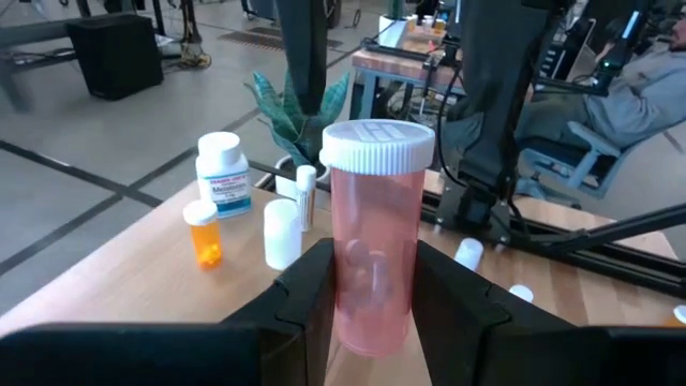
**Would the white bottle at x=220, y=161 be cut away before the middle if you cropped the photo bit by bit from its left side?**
Yes

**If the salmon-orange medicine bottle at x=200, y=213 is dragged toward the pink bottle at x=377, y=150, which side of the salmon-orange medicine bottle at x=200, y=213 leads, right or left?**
Right

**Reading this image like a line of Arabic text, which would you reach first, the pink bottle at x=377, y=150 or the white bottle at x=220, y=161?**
The pink bottle

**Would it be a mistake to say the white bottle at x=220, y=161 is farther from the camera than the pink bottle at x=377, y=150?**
No

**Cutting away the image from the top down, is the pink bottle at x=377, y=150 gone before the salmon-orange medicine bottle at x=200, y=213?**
Yes

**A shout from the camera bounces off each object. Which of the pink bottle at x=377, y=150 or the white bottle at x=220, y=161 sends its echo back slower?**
The white bottle

